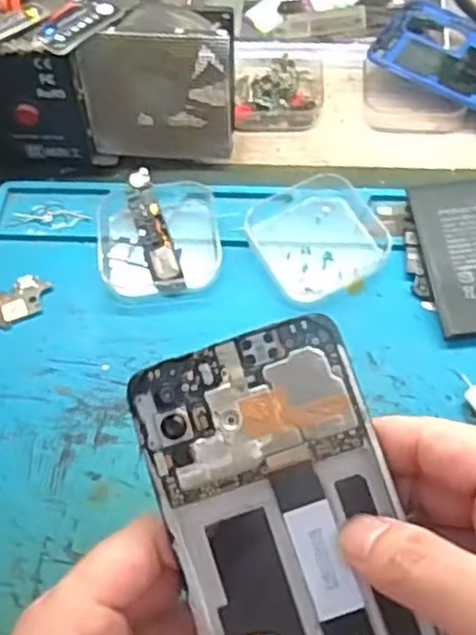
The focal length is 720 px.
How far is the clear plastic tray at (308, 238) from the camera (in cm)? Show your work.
Opposite edges: (283, 189), (348, 289)
True size ≈ 6.3 cm
Apparent size = √((348 - 283)² + (289 - 189)²) = 119 px
Depth = focal length · true size / apparent size = 720 · 6.3 / 119 = 38.1 cm
